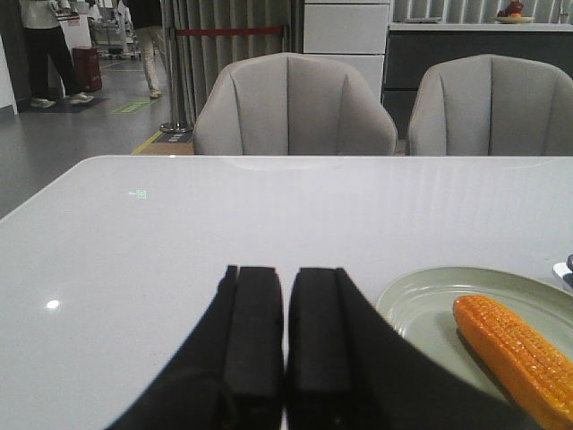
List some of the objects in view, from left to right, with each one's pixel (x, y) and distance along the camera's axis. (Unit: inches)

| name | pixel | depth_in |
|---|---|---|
| beige upholstered chair | [286, 103] | 45.3 |
| light green plate | [419, 305] | 15.8 |
| beige upholstered chair | [484, 104] | 45.6 |
| orange corn cob | [538, 376] | 11.2 |

